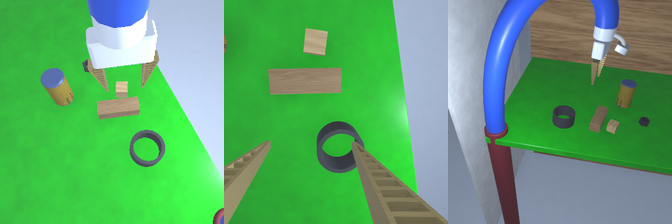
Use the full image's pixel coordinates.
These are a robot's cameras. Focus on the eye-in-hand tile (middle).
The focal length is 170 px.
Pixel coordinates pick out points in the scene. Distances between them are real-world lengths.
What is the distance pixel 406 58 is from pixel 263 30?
3.870 feet

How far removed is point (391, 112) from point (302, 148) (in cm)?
20.8

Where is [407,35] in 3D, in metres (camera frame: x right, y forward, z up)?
(0.501, 1.207, 0.543)

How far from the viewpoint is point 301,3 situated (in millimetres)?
289

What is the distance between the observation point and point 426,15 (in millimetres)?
1189

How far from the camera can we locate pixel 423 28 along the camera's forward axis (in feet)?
3.97

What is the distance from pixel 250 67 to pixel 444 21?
4.610 ft

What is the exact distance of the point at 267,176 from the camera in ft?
1.21

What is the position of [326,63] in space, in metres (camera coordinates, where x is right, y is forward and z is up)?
(-0.020, 0.320, 0.095)

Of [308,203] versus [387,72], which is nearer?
[387,72]

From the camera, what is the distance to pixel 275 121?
0.34 metres

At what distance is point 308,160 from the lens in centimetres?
37.0

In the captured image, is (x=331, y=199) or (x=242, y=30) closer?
(x=242, y=30)

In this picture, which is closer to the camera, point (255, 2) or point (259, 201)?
point (255, 2)

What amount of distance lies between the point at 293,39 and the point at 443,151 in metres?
1.63

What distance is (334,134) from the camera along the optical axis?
1.014 ft

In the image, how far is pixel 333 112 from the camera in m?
0.35
